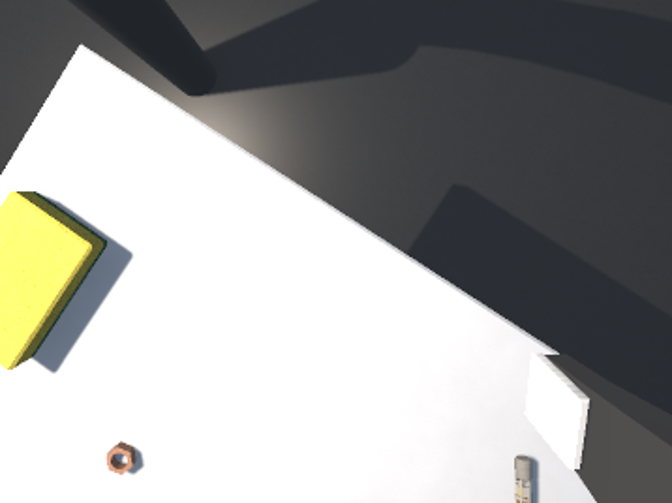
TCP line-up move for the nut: Left 3.6 inches, down 7.3 inches
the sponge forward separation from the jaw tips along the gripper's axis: 9.0 inches
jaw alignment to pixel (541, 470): Right 6.8 inches, down 7.0 inches
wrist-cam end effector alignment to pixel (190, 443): Left 1.7 inches, down 6.8 inches
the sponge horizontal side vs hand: Left
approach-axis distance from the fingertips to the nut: 8.9 inches
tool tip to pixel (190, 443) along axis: 9.0 inches
